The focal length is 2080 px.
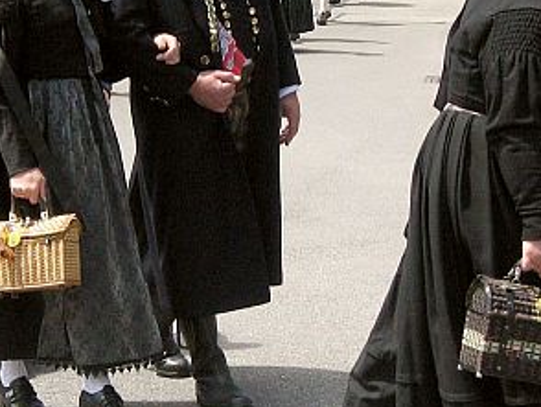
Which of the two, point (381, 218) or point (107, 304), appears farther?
point (381, 218)

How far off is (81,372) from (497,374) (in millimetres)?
1818

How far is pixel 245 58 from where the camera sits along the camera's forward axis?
700cm

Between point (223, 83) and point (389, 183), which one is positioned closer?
point (223, 83)

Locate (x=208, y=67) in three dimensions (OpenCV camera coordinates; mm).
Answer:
(-205, -452, 6896)

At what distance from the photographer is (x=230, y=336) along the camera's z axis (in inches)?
329

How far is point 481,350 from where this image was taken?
5333mm

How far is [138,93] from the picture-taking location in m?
7.00

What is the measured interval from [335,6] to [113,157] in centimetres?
2166

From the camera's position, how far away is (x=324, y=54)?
2104 cm

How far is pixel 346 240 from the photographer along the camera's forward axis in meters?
10.5

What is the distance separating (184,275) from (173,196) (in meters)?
0.27

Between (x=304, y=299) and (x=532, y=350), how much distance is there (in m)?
3.72

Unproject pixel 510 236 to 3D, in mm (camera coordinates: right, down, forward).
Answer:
(628, 86, 5459)

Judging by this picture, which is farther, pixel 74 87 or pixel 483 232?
pixel 74 87

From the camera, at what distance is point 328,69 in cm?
1947

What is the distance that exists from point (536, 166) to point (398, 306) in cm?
64

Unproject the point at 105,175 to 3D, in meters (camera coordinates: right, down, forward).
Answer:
(-0.53, -0.09, 6.72)

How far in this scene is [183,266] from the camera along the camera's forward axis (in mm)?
6974

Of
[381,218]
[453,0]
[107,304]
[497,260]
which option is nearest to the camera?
[497,260]

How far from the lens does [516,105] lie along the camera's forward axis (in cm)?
535

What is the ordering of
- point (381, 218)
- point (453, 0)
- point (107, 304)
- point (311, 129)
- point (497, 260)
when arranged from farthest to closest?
point (453, 0) → point (311, 129) → point (381, 218) → point (107, 304) → point (497, 260)

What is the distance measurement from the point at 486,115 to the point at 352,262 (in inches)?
175
